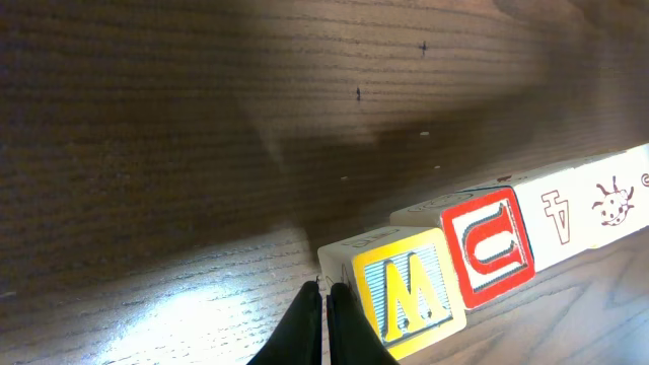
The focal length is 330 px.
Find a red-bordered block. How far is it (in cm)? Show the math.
Position in the image: (483, 221)
Endpoints: (475, 198), (502, 293)
Size in the image = √((502 − 475)² + (293 − 198)²) = 99 px
Physical size ≈ 3.1 cm
Distance from the camera = focal length × physical size ÷ size in the image = 330 × 3.1 ÷ 99 = 10.3 cm
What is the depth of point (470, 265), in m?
0.098
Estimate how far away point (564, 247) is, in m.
0.113
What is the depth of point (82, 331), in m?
0.093
